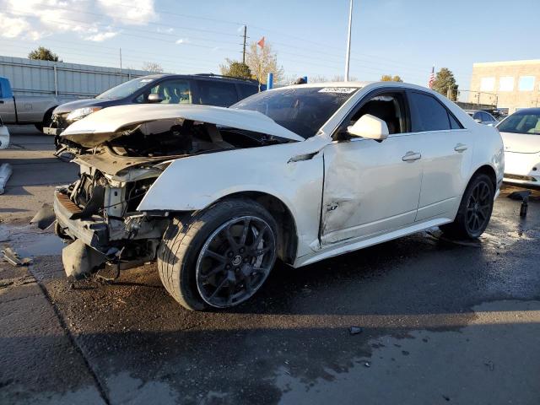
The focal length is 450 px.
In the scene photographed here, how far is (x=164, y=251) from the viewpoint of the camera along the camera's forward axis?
2.88 metres

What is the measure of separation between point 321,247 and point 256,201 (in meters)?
0.68

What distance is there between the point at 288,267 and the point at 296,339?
4.06ft

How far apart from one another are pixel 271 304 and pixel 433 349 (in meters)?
1.15

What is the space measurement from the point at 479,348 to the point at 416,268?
4.53ft

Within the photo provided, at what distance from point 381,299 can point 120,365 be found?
6.51 feet

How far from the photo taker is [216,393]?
2283 millimetres

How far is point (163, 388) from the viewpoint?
231cm

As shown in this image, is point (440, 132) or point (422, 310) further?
point (440, 132)

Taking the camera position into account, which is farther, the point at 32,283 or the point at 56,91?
the point at 56,91

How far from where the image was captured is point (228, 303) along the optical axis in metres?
3.11

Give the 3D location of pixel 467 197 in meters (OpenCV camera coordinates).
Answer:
(2.16, -0.06, 4.87)

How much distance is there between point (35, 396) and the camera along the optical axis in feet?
7.24

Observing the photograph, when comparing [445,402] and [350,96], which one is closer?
[445,402]

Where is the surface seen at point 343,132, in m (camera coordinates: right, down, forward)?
(0.59, -0.56, 3.54)

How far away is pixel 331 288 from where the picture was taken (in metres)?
3.63

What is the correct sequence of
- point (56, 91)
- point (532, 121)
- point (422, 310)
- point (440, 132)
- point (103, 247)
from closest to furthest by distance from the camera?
point (103, 247)
point (422, 310)
point (440, 132)
point (532, 121)
point (56, 91)

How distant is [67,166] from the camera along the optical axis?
8.75 metres

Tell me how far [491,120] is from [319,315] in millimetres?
17385

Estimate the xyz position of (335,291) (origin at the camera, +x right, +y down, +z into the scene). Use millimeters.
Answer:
(524, 714, 3572)

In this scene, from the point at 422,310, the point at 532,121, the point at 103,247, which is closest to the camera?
the point at 103,247

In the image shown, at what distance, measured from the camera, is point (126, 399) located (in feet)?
7.25

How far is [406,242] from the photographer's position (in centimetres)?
500
